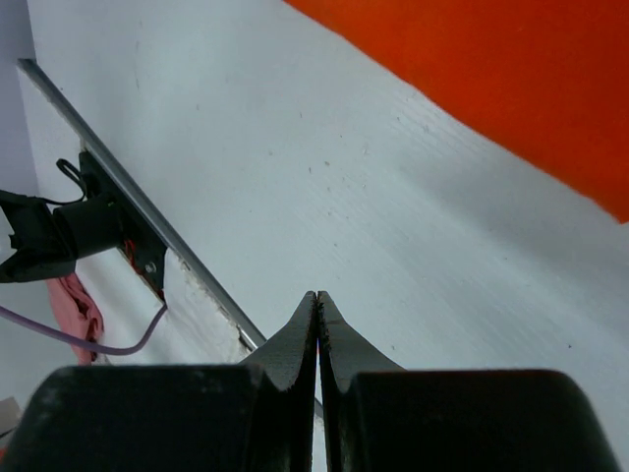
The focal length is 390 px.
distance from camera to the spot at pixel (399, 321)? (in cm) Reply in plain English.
It's 23.3 cm away.

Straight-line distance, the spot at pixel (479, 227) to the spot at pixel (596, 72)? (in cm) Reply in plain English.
My estimate is 7.6 cm.

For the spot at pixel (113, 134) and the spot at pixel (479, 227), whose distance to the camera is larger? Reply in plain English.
My answer is the spot at pixel (113, 134).

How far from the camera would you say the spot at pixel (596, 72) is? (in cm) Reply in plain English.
Depth: 12.4 cm.

